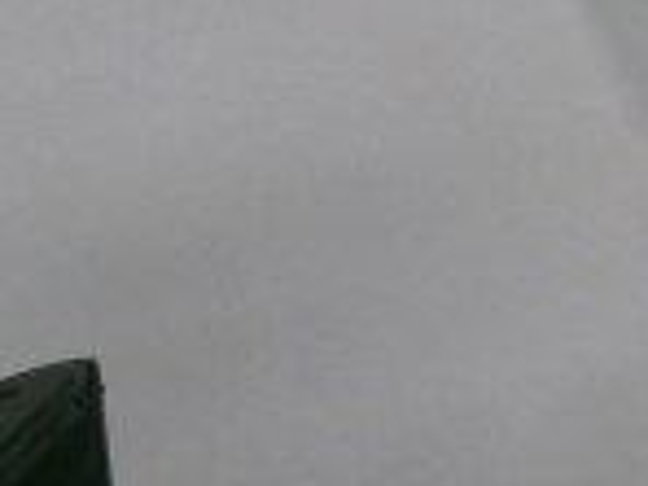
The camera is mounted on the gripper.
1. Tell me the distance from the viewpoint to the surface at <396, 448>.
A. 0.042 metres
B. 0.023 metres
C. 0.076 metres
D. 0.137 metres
D.
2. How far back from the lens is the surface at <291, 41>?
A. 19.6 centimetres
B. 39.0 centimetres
A.
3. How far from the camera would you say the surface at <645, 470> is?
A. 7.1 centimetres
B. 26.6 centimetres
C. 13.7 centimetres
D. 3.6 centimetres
C.
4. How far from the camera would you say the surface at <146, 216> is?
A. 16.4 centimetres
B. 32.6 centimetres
A.
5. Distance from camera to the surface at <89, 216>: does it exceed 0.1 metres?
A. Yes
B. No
A.
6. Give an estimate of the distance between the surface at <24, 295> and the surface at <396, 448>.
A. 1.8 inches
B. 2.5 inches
B.
